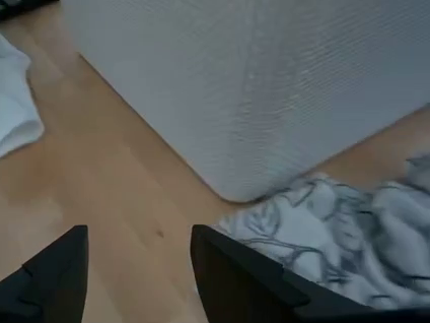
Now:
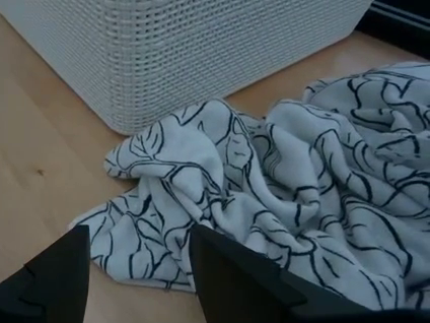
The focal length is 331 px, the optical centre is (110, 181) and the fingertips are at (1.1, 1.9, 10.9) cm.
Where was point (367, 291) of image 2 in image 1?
out of view
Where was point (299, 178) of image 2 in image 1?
[412, 266]
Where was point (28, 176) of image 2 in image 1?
[152, 238]
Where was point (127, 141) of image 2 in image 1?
[241, 214]
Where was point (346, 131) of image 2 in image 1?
out of view
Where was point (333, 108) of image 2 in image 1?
out of view
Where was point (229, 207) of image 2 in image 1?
[347, 287]
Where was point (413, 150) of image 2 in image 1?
out of view
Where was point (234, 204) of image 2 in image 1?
[352, 286]
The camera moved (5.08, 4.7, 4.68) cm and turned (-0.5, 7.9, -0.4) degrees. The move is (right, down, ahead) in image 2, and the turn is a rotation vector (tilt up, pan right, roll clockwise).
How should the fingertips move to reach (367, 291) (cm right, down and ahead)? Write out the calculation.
Match in image 1: out of view, so can't triangulate
Estimated depth ≈ 11.7 cm
Right of the camera = (x - centre x) * depth / focal length = (367 - 110) * 11.7 / 331 = 9.1 cm
Down from the camera = (y - centre y) * depth / focal length = (291 - 181) * 11.7 / 331 = 3.9 cm
From the fingertips = (right, down, depth) - fingertips = (9.1, 3.9, 11.7) - (1.1, 1.9, 10.9) = (8.0, 2.0, 0.8) cm
Between the fingers? no
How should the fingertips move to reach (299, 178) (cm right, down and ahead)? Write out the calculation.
Match in image 1: (412, 266)
Lens distortion: small
Corrected for the turn = (412, 266) rotated by (0.5, -7.9, 0.4) degrees = (336, 256)
Shift in y = 256 - 178 = 78 px
Pixels from centre = 256 - 181 = 75 px
Depth = (focal length * move down - pixels from centre * move ahead) / shift = (331 * 4.7 - 75 * 4.68) / 78 = (1555.7 - 351) / 78 = 1204.7 / 78 = 15.4 cm
Right of the camera ≈ 8.9 cm
Down from the camera ≈ -0.2 cm
From the fingertips = (right, down, depth) - fingertips = (8.9, -0.2, 15.4) - (1.1, 1.9, 10.9) = (7.8, -2.1, 4.5) cm
Between the fingers? no
